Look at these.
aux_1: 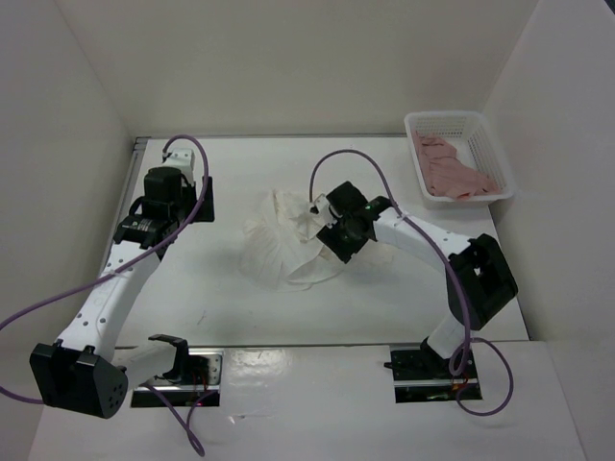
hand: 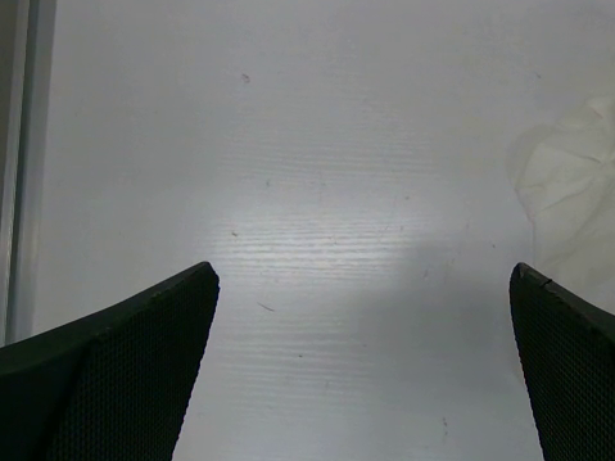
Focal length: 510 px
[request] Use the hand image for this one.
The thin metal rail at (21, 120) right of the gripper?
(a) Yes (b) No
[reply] (b) No
